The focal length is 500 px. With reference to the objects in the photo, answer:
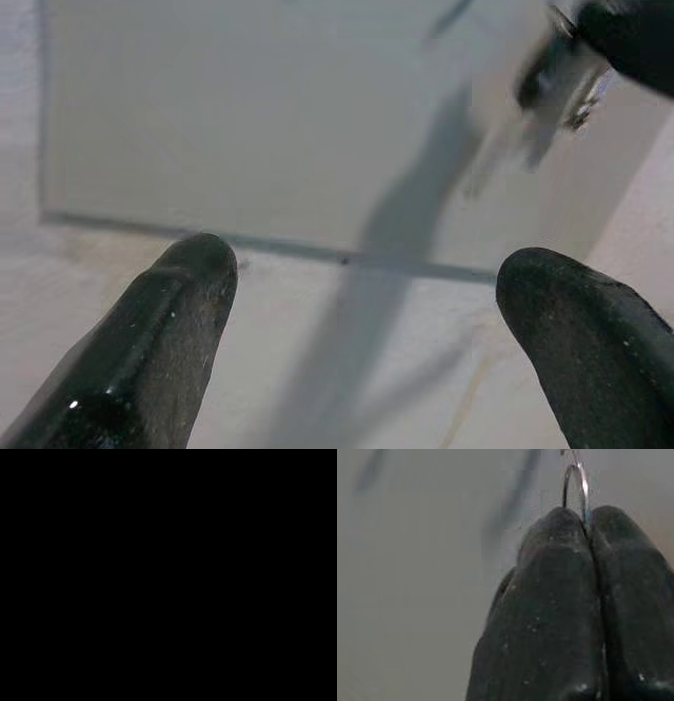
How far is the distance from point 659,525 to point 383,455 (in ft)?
0.336

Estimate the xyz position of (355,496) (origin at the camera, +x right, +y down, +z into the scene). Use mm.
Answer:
(-57, -30, 190)

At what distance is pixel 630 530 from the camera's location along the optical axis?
3.60 inches

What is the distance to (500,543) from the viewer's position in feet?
0.502

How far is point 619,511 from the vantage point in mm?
105

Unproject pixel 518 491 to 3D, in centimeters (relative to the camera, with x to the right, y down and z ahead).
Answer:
(0.4, -2.4, 14.2)

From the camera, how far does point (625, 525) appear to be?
96 millimetres

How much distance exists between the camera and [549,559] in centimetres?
7.3

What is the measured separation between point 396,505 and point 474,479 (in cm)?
3.9

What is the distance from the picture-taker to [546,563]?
0.237ft

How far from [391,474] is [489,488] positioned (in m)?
0.044

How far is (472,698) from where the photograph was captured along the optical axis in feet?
0.202

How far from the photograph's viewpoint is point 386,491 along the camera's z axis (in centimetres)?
17.8

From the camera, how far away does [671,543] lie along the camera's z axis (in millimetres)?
117

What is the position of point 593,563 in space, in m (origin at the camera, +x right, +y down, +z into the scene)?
(0.014, -0.002, 0.077)
